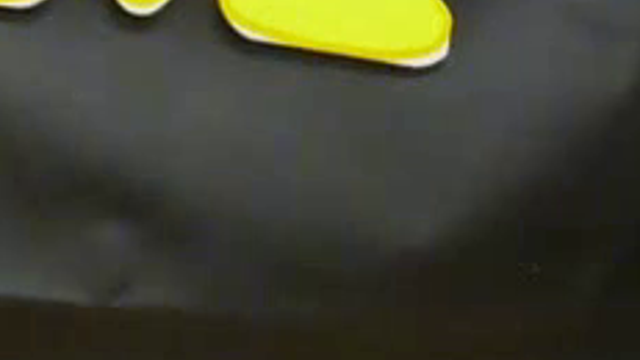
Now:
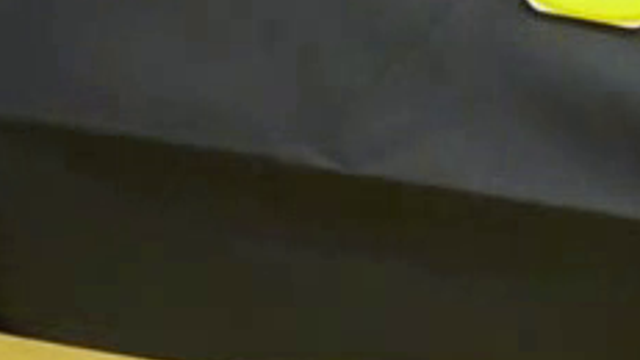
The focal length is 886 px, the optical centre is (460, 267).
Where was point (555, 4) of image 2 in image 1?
out of view
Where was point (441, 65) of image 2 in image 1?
out of view
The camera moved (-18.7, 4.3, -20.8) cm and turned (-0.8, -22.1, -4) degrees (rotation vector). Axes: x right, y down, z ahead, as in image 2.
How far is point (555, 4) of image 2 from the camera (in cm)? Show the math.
In image 1: out of view, so can't triangulate
Estimated depth ≈ 64.5 cm
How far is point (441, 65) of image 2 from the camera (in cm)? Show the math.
In image 1: out of view, so can't triangulate
Estimated depth ≈ 63.1 cm
